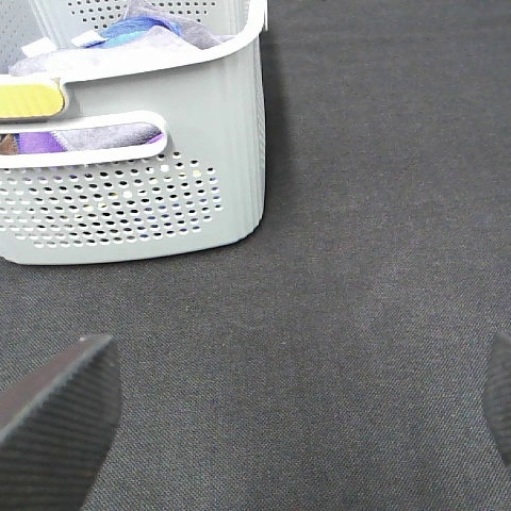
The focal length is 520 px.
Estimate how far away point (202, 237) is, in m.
0.415
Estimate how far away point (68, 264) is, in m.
0.426
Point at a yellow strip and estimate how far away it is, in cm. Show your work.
Location: (5, 100)
Endpoints: (13, 84), (15, 118)
Apparent span = √((15 - 13)² + (118 - 84)²) = 34 px
Real span ≈ 1.9 cm
Depth = focal length · real span / apparent span = 520 · 1.9 / 34 = 29.1 cm
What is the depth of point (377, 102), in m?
0.559
